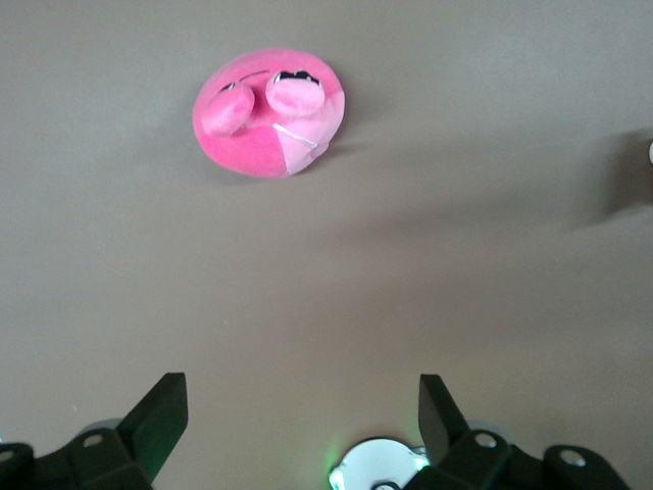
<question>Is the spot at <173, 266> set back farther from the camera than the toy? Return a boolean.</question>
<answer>true</answer>
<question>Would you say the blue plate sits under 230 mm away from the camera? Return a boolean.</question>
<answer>not in frame</answer>
